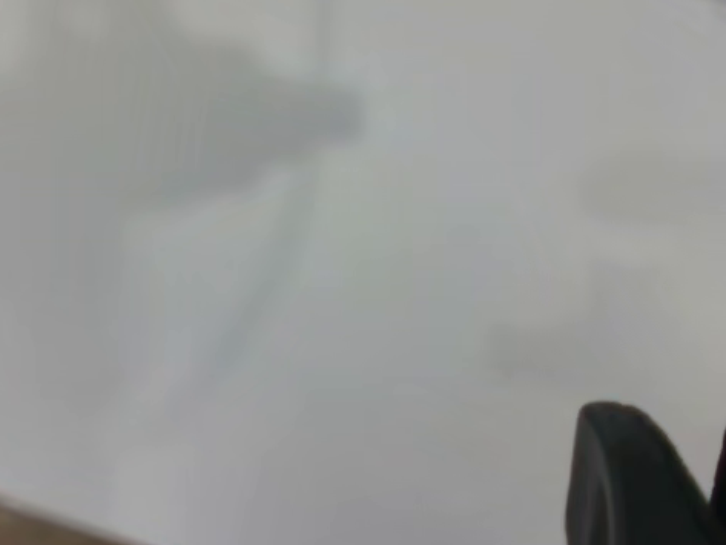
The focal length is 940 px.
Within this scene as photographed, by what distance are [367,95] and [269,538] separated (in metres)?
0.201

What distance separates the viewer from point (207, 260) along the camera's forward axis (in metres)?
0.390

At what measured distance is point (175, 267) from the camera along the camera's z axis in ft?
1.275

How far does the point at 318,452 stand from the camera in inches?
16.50

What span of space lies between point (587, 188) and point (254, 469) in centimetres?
19.1

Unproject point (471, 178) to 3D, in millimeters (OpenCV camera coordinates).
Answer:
(46, -40, 402)

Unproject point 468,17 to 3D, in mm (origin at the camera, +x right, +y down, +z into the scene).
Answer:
(43, -105, 386)

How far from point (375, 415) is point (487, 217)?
10.1 cm

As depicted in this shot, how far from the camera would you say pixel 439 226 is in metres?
0.405

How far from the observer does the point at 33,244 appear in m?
0.376

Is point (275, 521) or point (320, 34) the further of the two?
point (275, 521)

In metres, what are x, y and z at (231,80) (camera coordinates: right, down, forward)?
(-0.053, -0.077, 0.375)

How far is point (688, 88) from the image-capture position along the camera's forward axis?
41.0 cm

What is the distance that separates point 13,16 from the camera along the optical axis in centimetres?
35.6

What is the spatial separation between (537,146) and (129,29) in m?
0.175

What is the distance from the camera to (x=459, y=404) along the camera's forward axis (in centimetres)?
42.6

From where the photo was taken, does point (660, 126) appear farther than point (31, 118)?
Yes

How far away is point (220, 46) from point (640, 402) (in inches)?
9.76

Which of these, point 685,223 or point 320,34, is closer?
point 320,34

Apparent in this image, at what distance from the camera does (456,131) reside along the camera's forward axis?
15.60 inches

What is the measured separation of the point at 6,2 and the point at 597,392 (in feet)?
0.987
